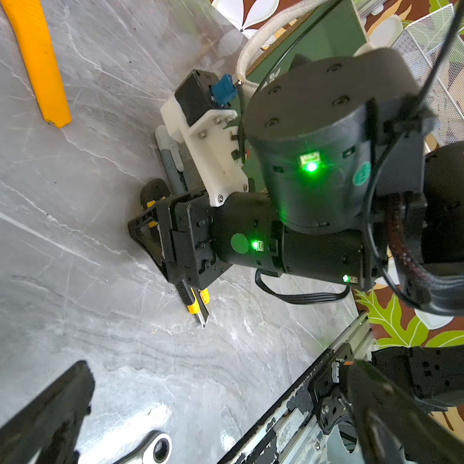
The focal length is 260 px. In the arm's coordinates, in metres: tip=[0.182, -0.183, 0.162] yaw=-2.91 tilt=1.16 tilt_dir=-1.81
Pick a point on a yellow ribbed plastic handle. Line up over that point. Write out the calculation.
Yellow ribbed plastic handle: at (38, 58)
Where the gripper would land: (66, 376)
Error right in the image ≈ -0.089 m
Error up in the image ≈ 0.235 m
Image right, in the arm's axes = (cos(yaw), sin(yaw)) = (cos(-2.91), sin(-2.91)) = (-0.973, -0.230)
Image up, in the arm's axes = (-sin(yaw), cos(yaw)) = (0.230, -0.973)
Move = error right × image right + error up × image up = -0.089 × (-0.973, -0.230) + 0.235 × (0.230, -0.973) = (0.141, -0.208) m
Target = tip + move = (0.182, -0.183) + (0.141, -0.208) = (0.323, -0.391) m
Distance to move = √(0.141² + (-0.208)²) = 0.251 m
Lined up already (within 0.02 m)? 0.251 ≥ 0.02, so no
